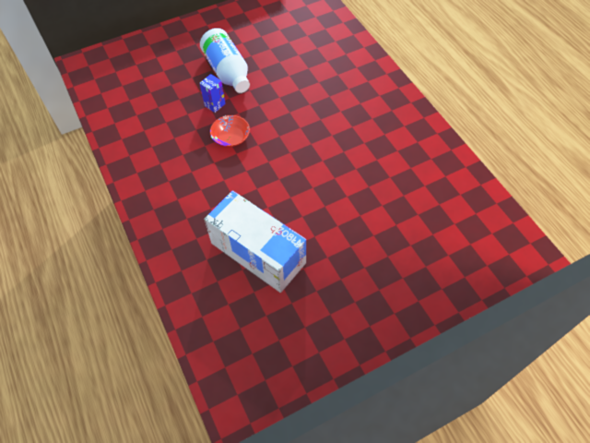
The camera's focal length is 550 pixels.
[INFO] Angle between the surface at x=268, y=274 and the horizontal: 90°
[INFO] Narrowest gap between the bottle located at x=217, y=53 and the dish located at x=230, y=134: 5.7 cm
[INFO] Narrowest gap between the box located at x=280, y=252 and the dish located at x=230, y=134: 14.1 cm
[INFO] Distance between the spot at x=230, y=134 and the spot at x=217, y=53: 16.9 cm
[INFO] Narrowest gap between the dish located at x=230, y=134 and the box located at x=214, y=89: 3.4 cm
